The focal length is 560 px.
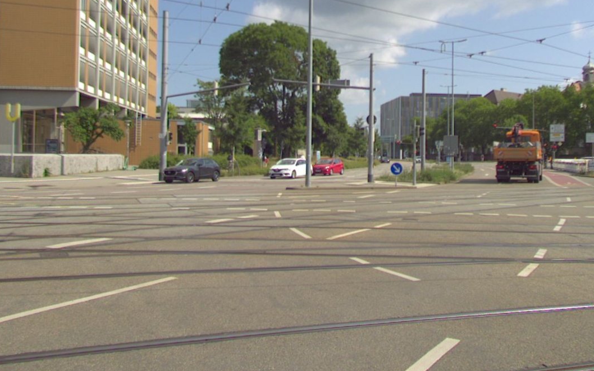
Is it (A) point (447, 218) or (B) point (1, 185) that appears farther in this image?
(B) point (1, 185)

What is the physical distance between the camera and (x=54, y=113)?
56488 mm

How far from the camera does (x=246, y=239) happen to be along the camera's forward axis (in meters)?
11.3

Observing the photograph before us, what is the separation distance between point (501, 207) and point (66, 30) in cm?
5022

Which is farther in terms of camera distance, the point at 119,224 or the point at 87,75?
the point at 87,75

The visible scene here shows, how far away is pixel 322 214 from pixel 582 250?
760 centimetres

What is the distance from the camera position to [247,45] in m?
76.1

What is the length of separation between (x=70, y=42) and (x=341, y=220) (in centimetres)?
4984

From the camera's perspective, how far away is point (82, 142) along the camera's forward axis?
5494 centimetres

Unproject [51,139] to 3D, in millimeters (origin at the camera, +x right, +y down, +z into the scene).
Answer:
(-26016, -4805, 60055)

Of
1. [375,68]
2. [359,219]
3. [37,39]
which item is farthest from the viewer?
[37,39]

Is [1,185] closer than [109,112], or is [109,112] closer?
[1,185]

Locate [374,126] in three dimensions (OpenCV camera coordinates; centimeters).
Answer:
(448, -334, 3201)

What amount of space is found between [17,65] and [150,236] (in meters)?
52.0

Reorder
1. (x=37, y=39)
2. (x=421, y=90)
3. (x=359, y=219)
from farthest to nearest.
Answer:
(x=37, y=39) → (x=421, y=90) → (x=359, y=219)

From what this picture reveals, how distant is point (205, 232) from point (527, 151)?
25604 millimetres

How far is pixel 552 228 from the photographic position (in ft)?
44.3

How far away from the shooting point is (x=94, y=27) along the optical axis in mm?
63026

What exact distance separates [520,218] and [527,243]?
211 inches

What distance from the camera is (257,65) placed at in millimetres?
76120

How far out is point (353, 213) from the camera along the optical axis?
54.5ft

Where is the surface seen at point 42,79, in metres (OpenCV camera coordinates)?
(-25.32, -10.31, 55.89)

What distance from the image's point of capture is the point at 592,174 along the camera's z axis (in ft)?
146
